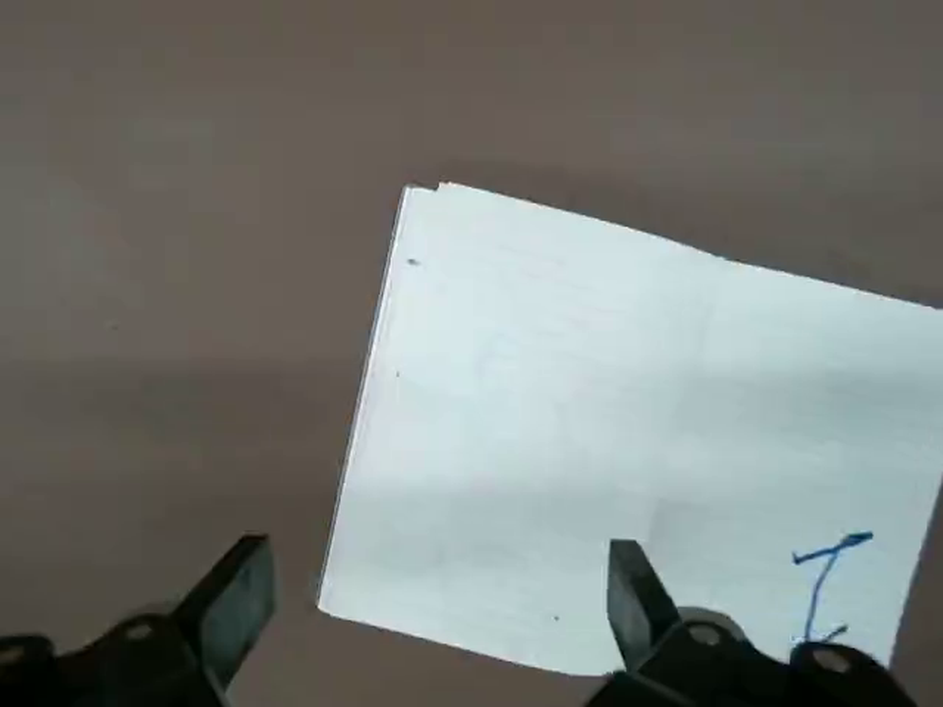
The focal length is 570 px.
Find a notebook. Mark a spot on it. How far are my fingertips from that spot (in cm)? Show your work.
Where the fingertips would meet: pixel (443, 547), depth: about 15.6 cm
Notebook: pixel (584, 382), depth: about 27.1 cm
Forward = object depth - fingertip depth = 27.1 - 15.6 = 11.5 cm
Right of the fingertips: about 6.0 cm
Down from the fingertips: about -4.1 cm
Straight-line distance = sqrt(forward^2 + right^2 + down^2) = sqrt(11.5^2 + 6.0^2 + (-4.1)^2) = 13.6 cm
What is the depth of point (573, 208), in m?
0.267
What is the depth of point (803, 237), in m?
0.268
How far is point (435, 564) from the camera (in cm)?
27.9
